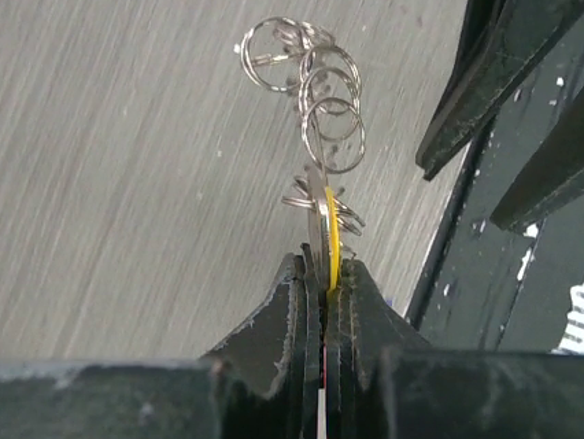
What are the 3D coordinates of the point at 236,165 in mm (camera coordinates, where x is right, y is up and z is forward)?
(-41, 41, 405)

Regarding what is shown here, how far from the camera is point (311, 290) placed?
0.11 meters

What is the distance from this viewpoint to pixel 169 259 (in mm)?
408

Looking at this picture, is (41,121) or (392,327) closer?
(392,327)

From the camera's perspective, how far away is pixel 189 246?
407 millimetres

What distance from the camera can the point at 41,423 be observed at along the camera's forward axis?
0.03 meters

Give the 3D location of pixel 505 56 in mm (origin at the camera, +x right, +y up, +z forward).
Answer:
(46, 35, 111)

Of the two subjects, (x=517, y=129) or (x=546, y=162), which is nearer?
(x=546, y=162)

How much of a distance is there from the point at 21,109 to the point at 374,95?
26.5cm

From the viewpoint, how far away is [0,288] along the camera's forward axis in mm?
416

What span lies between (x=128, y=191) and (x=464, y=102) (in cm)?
33.0

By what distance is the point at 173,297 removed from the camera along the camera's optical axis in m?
0.41

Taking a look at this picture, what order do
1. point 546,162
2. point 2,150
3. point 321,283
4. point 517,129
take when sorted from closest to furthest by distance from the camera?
point 321,283, point 546,162, point 517,129, point 2,150

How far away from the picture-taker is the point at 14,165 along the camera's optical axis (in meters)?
0.42

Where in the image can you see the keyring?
[315,92]

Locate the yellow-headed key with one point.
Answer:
(333, 235)

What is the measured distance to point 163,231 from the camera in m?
0.41

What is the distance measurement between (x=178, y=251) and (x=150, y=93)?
12.0cm

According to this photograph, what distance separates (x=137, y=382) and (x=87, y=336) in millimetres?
409
